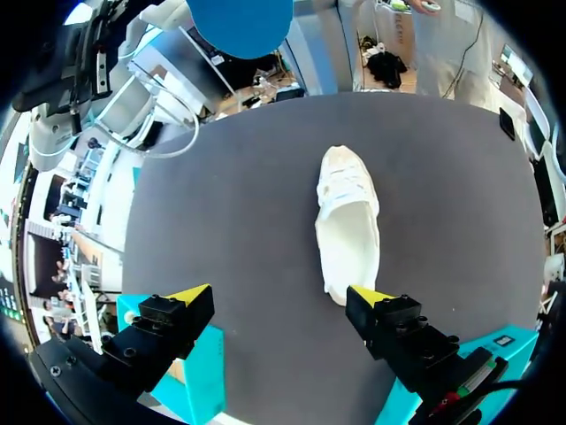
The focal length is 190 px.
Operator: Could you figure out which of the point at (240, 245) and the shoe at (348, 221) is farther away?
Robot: Looks like the point at (240, 245).
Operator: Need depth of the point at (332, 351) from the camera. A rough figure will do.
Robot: It's 11in away.
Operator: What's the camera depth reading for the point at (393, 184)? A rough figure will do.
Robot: Roughly 13in.
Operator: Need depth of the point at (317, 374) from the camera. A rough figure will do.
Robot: About 11in from the camera.
